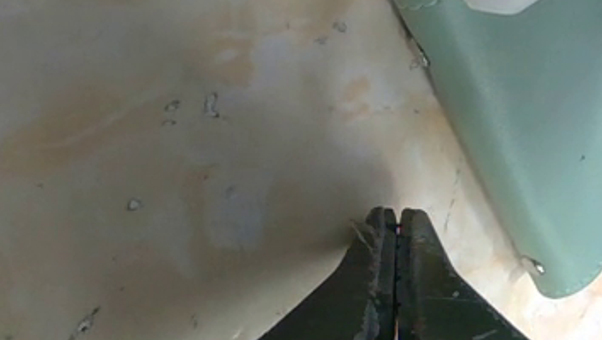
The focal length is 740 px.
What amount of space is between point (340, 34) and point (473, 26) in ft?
0.085

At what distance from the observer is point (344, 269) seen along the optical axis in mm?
113

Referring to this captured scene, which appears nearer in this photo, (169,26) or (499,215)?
(169,26)

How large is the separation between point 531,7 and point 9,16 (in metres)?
0.096

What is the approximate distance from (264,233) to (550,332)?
0.408 feet

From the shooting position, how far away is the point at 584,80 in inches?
6.21

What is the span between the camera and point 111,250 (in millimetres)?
116

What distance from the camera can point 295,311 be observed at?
0.097 metres

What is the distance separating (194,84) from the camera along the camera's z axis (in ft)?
0.381

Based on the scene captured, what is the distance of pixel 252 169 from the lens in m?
0.128

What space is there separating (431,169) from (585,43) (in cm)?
4.4

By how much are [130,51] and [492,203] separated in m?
0.096

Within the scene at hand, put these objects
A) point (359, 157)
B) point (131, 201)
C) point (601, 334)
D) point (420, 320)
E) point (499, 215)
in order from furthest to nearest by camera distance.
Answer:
point (601, 334), point (499, 215), point (359, 157), point (131, 201), point (420, 320)

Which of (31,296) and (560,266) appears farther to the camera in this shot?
(560,266)

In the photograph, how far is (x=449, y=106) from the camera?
5.78 inches

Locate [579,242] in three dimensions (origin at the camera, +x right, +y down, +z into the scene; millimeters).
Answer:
(69, 18, 177)

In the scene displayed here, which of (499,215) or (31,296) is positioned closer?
(31,296)

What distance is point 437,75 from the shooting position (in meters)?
0.142

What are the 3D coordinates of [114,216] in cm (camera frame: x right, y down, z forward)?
(-2.7, 0.7, 11.5)

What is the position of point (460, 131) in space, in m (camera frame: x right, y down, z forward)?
(0.034, -0.008, 0.153)

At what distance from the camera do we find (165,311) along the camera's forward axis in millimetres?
126

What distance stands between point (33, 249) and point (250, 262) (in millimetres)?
39

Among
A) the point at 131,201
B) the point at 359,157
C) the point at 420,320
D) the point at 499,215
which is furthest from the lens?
the point at 499,215
